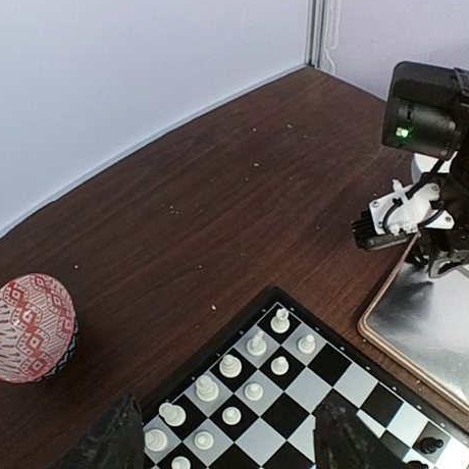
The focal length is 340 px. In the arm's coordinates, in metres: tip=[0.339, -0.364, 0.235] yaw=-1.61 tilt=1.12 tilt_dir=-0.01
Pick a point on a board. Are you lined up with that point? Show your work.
Board: at (271, 437)
Spot straight below the gripper: (241, 453)
Error right in the picture ≈ 0.026 m
Error up in the picture ≈ 0.013 m
Picture right, in the arm's axes = (cos(yaw), sin(yaw)) = (cos(-1.61), sin(-1.61)) = (-0.039, -0.999)
Picture up, in the arm's axes = (-sin(yaw), cos(yaw)) = (0.999, -0.039)
Move = error right * picture right + error up * picture up = 0.026 * (-0.039, -0.999) + 0.013 * (0.999, -0.039) = (0.012, -0.026) m
Goal = tip + move = (0.339, -0.364) + (0.012, -0.026) = (0.351, -0.390) m
Length of the move = sqrt(0.012^2 + (-0.026)^2) = 0.029 m
Lined up (within 0.02 m)? 0.029 >= 0.02, so no
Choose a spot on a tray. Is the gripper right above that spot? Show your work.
Tray: at (448, 326)
Spot straight below the gripper: (241, 453)
Error right in the picture ≈ 0.229 m
Error up in the picture ≈ 0.108 m
Picture right, in the arm's axes = (cos(yaw), sin(yaw)) = (cos(-1.61), sin(-1.61)) = (-0.039, -0.999)
Picture up, in the arm's axes = (-sin(yaw), cos(yaw)) = (0.999, -0.039)
Move = error right * picture right + error up * picture up = 0.229 * (-0.039, -0.999) + 0.108 * (0.999, -0.039) = (0.099, -0.233) m
Goal = tip + move = (0.339, -0.364) + (0.099, -0.233) = (0.438, -0.597) m
Length of the move = sqrt(0.099^2 + (-0.233)^2) = 0.253 m
Lined up (within 0.02 m)? 0.253 >= 0.02, so no
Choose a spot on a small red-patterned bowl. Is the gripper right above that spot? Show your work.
Small red-patterned bowl: at (29, 323)
Spot straight below the gripper: (241, 453)
Error right in the picture ≈ -0.236 m
Error up in the picture ≈ 0.116 m
Picture right, in the arm's axes = (cos(yaw), sin(yaw)) = (cos(-1.61), sin(-1.61)) = (-0.039, -0.999)
Picture up, in the arm's axes = (-sin(yaw), cos(yaw)) = (0.999, -0.039)
Move = error right * picture right + error up * picture up = -0.236 * (-0.039, -0.999) + 0.116 * (0.999, -0.039) = (0.125, 0.231) m
Goal = tip + move = (0.339, -0.364) + (0.125, 0.231) = (0.464, -0.133) m
Length of the move = sqrt(0.125^2 + 0.231^2) = 0.263 m
Lined up (within 0.02 m)? 0.263 >= 0.02, so no
